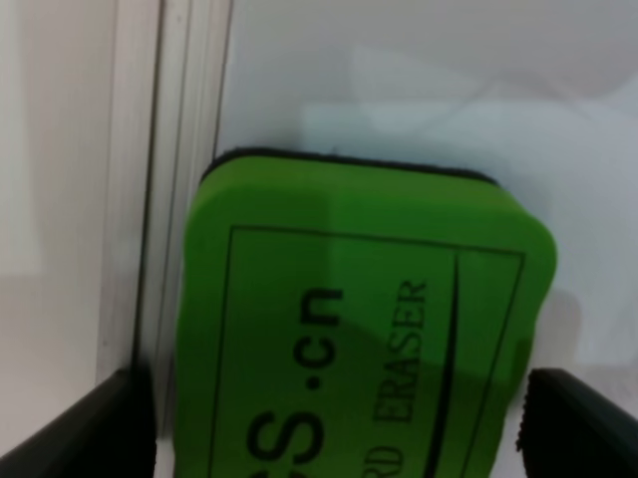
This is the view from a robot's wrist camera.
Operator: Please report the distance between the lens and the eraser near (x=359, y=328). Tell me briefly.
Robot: I'd say 3.6 inches.
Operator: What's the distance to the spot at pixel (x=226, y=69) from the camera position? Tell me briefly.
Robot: It's about 3.7 inches away.
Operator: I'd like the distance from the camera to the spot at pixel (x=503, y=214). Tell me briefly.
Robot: I'd estimate 3.4 inches.
